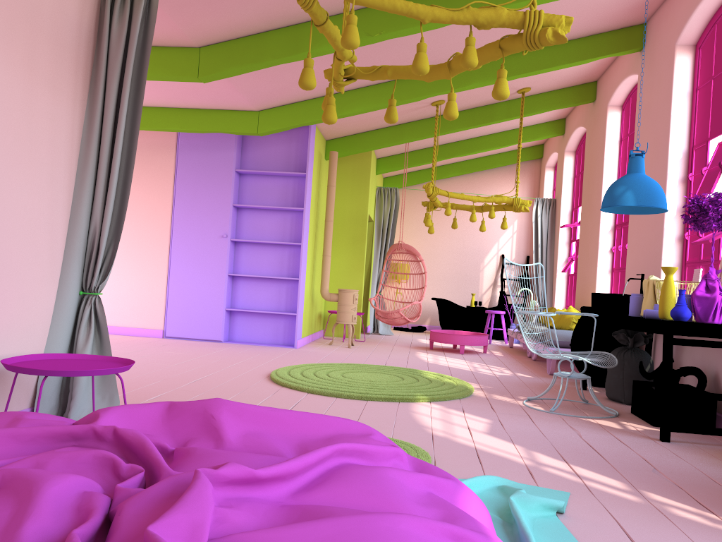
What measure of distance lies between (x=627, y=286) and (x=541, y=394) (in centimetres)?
255

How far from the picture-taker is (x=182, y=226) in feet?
27.8

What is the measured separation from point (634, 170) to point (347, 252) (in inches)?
230

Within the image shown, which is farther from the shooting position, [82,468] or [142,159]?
[142,159]

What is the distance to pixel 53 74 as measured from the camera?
351 cm

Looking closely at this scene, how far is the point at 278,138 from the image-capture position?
28.3 feet

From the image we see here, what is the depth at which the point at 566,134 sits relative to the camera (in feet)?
36.3

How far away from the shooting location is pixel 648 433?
4446 millimetres

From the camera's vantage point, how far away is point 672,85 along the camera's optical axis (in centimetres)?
627

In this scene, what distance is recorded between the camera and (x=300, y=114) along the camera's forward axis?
7.55 metres

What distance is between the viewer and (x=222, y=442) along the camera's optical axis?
2.01m

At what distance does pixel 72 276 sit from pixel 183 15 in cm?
245

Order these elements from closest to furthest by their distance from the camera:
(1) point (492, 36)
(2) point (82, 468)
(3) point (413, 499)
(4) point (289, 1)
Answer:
(2) point (82, 468) → (3) point (413, 499) → (4) point (289, 1) → (1) point (492, 36)

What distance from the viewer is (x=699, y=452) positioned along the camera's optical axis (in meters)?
3.99

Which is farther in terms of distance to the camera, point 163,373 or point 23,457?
point 163,373

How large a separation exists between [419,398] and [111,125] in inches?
119

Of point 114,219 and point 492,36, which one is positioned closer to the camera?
point 114,219

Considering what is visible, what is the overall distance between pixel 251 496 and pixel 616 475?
2498 millimetres

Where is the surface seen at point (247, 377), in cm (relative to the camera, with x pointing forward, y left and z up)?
(569, 104, -91)

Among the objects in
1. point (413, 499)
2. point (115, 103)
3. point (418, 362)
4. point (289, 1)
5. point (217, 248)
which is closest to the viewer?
point (413, 499)

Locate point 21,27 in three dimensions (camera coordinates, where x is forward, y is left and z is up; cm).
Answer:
(322, 175, 129)

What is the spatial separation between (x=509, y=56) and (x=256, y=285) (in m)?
4.37

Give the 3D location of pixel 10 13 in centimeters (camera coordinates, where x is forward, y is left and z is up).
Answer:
(312, 175, 132)
